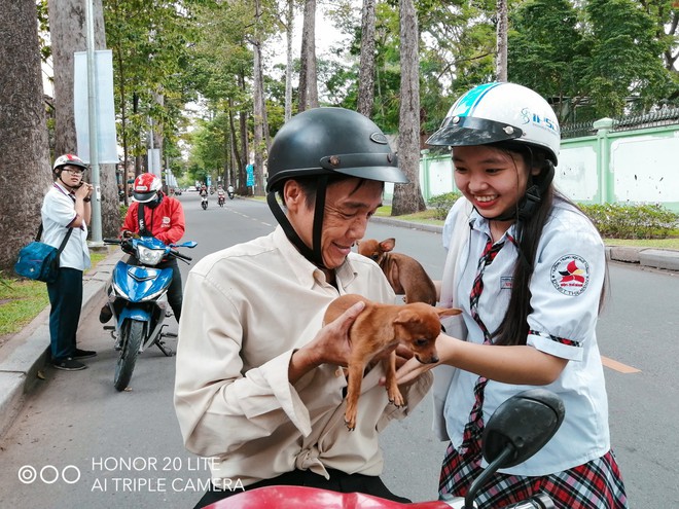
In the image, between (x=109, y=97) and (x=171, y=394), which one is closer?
(x=171, y=394)

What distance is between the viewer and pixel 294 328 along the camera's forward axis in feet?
5.24

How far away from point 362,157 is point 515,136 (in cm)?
44

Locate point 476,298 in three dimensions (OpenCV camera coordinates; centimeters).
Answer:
(42, 14, 179)

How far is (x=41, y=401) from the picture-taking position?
4531 millimetres

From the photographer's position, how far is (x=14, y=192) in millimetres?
9039

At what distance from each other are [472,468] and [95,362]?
4593 millimetres

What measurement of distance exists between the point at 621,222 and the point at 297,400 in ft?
41.3

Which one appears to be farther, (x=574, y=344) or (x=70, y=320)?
(x=70, y=320)

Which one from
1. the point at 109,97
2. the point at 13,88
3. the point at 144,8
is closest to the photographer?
the point at 13,88

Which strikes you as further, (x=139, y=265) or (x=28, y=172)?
(x=28, y=172)

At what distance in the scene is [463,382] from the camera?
6.19ft

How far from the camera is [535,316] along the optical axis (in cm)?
152

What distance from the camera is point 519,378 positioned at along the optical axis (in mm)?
1523

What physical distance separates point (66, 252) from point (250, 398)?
4.60 metres

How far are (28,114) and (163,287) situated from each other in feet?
18.8

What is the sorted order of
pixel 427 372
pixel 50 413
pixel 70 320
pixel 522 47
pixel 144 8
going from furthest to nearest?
pixel 522 47
pixel 144 8
pixel 70 320
pixel 50 413
pixel 427 372

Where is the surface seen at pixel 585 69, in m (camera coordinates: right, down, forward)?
(11.36, -8.54, 26.98)

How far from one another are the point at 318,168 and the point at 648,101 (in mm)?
29821

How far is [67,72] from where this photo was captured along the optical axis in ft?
40.1

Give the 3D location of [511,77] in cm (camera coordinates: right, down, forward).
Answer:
(848, -871, 2880)

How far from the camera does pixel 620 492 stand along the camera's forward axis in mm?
1690

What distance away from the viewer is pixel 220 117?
5747 centimetres
